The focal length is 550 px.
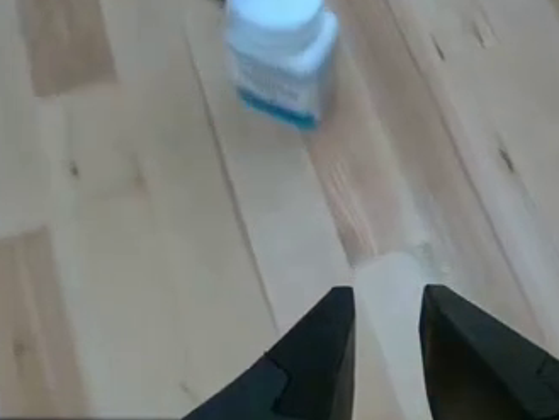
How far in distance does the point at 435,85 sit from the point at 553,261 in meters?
0.12

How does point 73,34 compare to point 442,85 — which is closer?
point 442,85

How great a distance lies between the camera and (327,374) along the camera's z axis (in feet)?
0.23

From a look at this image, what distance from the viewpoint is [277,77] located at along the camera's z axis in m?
0.26

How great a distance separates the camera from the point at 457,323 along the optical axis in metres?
0.09

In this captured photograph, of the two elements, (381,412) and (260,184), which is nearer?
(381,412)

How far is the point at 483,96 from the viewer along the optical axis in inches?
12.02

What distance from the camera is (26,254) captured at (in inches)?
11.50

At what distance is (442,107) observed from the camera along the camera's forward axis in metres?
0.30

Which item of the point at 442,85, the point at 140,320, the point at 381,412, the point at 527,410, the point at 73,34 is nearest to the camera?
the point at 527,410

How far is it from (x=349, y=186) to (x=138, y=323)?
126 millimetres

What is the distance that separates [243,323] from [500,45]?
0.22m

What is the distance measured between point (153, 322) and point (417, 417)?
0.439ft

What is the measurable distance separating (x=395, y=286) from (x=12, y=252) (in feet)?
0.63

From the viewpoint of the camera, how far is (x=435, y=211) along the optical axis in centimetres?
28.4

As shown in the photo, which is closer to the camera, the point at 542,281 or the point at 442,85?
the point at 542,281

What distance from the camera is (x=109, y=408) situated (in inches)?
10.38

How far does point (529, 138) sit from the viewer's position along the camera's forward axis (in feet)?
0.96

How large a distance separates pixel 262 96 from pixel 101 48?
0.11 m

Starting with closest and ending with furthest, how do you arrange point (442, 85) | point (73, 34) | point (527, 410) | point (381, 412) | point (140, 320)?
1. point (527, 410)
2. point (381, 412)
3. point (140, 320)
4. point (442, 85)
5. point (73, 34)

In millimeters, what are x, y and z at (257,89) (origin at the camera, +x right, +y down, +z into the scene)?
(-10, -60, 281)

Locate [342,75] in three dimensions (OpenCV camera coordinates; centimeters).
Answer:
(3.7, -7.7, 31.6)

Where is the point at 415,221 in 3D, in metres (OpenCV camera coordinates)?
(0.071, 0.006, 0.283)
